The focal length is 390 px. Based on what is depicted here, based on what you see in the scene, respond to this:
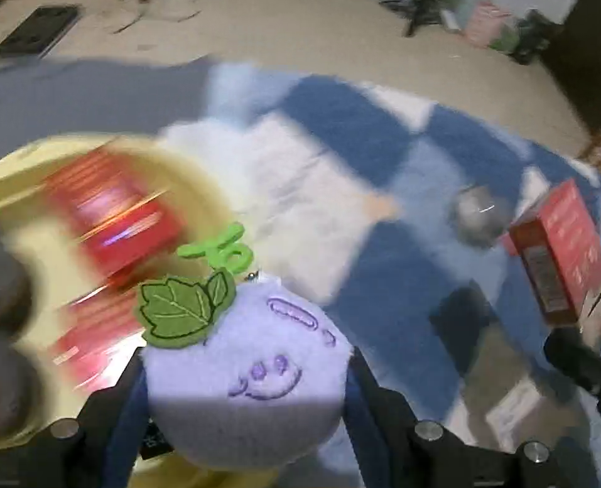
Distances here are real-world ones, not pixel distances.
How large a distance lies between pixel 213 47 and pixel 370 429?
1.241 m

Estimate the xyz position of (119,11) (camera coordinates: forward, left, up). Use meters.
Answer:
(1.114, 0.626, 0.865)

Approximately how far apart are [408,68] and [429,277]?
1294mm

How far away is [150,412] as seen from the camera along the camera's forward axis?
9.8 centimetres

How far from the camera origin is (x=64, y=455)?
0.189 ft

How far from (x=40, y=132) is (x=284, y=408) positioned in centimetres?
30.4

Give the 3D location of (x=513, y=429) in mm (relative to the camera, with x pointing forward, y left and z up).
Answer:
(225, -158, -128)

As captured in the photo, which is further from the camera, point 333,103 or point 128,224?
point 333,103

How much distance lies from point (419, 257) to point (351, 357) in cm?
18.6

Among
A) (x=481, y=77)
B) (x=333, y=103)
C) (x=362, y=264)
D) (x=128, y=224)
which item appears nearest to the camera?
(x=128, y=224)

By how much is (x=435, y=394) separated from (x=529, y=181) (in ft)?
0.769

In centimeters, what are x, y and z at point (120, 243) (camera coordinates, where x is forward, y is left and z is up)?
(18.3, 9.2, 0.1)

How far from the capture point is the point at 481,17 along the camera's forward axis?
5.126 feet

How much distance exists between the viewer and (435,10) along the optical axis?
5.405 ft

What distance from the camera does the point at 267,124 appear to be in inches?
12.40

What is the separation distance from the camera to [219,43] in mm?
1110

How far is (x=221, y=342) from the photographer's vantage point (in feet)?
0.337

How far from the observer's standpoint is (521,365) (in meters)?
0.249

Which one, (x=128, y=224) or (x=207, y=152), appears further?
(x=207, y=152)

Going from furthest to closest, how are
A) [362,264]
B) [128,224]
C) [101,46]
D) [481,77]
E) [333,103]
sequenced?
[481,77] → [101,46] → [333,103] → [362,264] → [128,224]

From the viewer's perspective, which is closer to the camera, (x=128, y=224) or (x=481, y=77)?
(x=128, y=224)

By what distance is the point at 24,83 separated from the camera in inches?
11.19

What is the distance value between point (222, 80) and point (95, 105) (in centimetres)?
11.8
